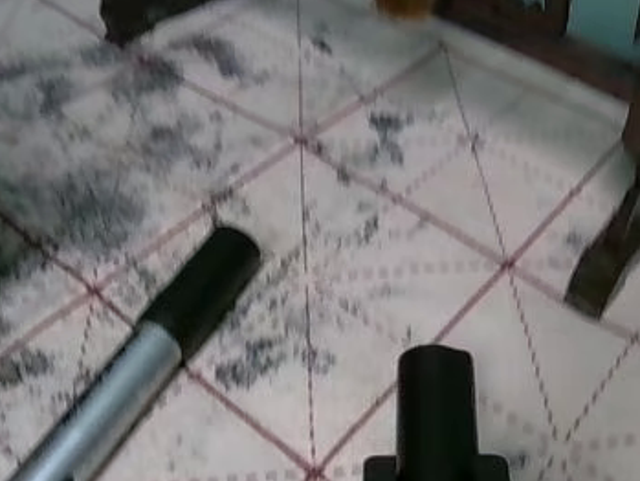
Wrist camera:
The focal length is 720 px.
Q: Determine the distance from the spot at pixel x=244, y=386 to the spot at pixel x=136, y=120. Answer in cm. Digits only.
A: 14.2
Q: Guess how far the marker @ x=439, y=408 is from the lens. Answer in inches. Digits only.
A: 6.0
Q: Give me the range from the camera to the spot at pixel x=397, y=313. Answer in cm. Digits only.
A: 23.7
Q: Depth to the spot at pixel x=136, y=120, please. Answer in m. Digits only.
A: 0.313
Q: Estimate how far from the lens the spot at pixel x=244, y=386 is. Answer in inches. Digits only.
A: 8.7
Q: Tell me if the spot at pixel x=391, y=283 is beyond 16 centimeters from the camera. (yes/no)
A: Yes
